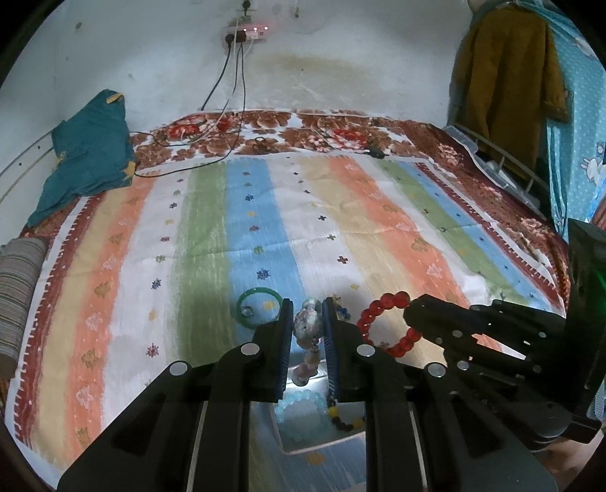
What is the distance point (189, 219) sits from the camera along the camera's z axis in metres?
0.46

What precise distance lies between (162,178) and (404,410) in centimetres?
73.1

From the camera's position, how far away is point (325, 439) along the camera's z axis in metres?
0.21

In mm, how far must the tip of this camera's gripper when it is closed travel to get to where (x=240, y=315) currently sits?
223

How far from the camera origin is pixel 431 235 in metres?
0.51

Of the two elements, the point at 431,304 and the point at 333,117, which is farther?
the point at 333,117

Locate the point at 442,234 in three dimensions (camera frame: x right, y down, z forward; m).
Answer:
(0.344, -0.039, 0.521)

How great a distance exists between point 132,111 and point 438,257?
122.9 centimetres

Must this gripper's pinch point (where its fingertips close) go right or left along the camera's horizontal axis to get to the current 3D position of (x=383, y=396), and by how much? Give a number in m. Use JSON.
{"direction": "right", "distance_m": 0.022}

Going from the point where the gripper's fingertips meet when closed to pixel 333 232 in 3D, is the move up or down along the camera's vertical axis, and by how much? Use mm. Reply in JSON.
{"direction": "up", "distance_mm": 70}

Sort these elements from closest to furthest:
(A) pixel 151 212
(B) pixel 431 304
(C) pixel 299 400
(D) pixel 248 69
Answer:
(B) pixel 431 304 → (C) pixel 299 400 → (A) pixel 151 212 → (D) pixel 248 69

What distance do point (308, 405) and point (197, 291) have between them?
0.24 meters

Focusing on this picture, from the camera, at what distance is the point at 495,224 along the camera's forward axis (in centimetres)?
60.8

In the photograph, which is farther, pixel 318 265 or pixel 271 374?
pixel 318 265

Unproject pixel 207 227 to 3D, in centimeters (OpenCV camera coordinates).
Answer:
(-20.4, -4.7, 44.4)

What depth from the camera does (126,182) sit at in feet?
1.75

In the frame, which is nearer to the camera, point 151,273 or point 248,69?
point 151,273

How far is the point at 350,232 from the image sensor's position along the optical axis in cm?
47.0

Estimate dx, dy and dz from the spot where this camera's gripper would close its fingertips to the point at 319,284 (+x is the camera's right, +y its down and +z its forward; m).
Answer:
(0.019, 0.021, 0.244)

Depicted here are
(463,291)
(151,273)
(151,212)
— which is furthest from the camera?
(151,212)

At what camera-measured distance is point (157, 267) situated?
351 mm

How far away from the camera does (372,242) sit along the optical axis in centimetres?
45.7

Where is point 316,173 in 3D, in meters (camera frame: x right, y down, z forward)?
(0.028, -0.222, 0.651)

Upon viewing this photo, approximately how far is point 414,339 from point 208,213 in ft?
1.51

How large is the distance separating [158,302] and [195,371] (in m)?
0.31

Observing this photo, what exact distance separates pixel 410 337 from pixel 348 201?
436 mm

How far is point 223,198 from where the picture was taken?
51.6cm
